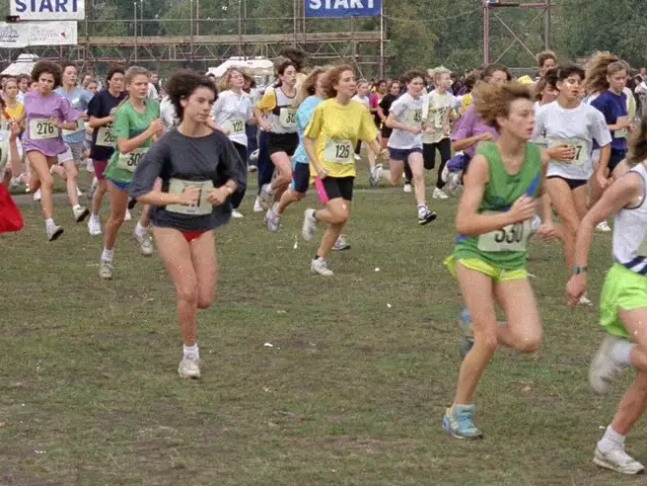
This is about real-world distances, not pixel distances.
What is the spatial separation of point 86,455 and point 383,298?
6198 millimetres

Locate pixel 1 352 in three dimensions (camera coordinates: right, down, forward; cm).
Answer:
(-225, 76, 1222)

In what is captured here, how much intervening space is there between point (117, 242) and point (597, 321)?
26.5ft

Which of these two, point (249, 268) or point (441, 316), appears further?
point (249, 268)

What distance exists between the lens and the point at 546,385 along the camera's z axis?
10718 millimetres

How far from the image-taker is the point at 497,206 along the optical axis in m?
9.14

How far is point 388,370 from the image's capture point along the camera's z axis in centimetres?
1129

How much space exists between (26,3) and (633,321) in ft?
204

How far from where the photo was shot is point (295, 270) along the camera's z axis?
17039mm

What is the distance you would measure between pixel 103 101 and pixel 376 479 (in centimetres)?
1163

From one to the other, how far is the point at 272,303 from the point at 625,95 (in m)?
5.67

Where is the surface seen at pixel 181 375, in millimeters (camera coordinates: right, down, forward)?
(-904, 849, 11121)

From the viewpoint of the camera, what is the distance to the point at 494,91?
9.10 metres

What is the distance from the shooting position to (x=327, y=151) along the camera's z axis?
1674cm

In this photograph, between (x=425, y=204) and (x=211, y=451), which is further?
(x=425, y=204)

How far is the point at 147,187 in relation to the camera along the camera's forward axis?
10.7 m

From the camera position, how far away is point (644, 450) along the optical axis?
8.87 m

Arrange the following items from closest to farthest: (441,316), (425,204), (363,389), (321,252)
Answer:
(363,389) → (441,316) → (321,252) → (425,204)

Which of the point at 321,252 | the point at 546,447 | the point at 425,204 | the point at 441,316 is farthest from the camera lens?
the point at 425,204

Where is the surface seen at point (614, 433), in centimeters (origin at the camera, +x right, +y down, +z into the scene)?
(143, 93, 840)

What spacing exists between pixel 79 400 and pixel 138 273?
6.36 m

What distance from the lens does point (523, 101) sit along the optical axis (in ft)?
29.4

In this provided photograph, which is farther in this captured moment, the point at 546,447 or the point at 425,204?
the point at 425,204
